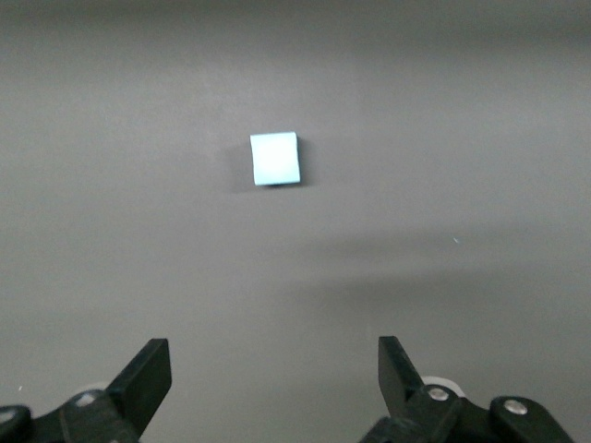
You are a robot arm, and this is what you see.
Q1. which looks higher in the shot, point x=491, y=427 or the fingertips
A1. the fingertips

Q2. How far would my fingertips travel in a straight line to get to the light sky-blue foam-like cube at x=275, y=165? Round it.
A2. 34 cm

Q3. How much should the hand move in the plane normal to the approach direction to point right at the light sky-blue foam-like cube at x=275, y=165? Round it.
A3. 2 cm to the left and 11 cm up

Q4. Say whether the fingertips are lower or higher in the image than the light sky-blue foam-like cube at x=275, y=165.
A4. lower

